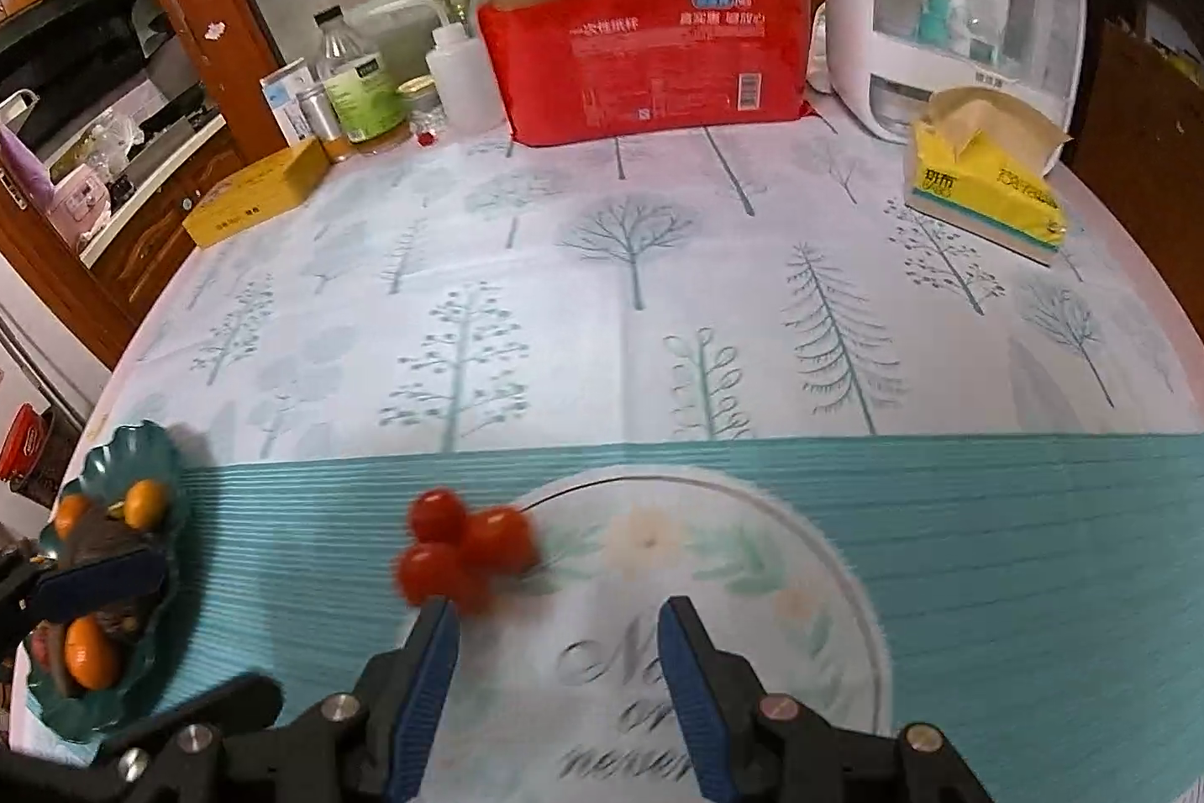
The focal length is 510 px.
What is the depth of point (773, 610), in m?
0.183
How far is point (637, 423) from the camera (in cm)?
23.6
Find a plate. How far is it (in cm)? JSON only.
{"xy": [137, 451], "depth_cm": 28.8}
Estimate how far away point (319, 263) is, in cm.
37.4
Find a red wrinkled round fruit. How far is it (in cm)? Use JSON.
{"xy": [436, 516], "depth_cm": 20.7}
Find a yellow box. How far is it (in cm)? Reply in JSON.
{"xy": [272, 186], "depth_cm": 43.1}
